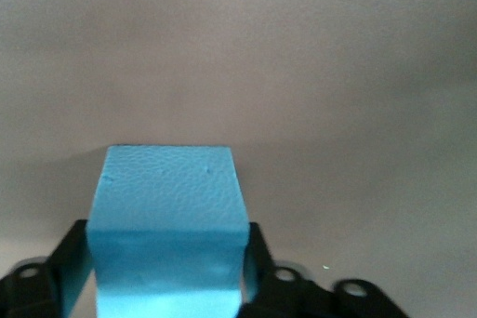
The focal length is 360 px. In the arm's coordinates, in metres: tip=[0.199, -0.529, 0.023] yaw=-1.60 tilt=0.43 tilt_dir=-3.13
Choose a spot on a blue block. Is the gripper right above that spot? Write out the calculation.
Blue block: pixel (167, 192)
Going straight down, the gripper lands at: (167, 249)
Gap right in the picture: about 0.003 m
Gap up in the picture: about 0.037 m
Picture right, in the arm's axes = (cos(yaw), sin(yaw)) = (cos(-1.60), sin(-1.60)) = (-0.029, -1.000)
Picture up, in the arm's axes = (-sin(yaw), cos(yaw)) = (1.000, -0.029)
Move = gap right * picture right + gap up * picture up = 0.003 * (-0.029, -1.000) + 0.037 * (1.000, -0.029) = (0.037, -0.004) m
Goal = tip + move = (0.199, -0.529) + (0.037, -0.004) = (0.236, -0.533) m
Length of the move = sqrt(0.037^2 + (-0.004)^2) = 0.037 m
Lined up (within 0.02 m)? 0.037 >= 0.02, so no
